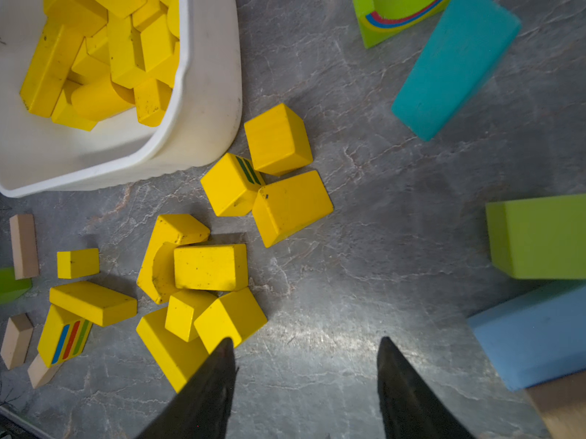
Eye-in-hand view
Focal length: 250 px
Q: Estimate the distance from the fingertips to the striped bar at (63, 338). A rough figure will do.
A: Estimated at 29 cm.
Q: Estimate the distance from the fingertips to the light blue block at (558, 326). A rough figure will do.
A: Estimated at 11 cm.
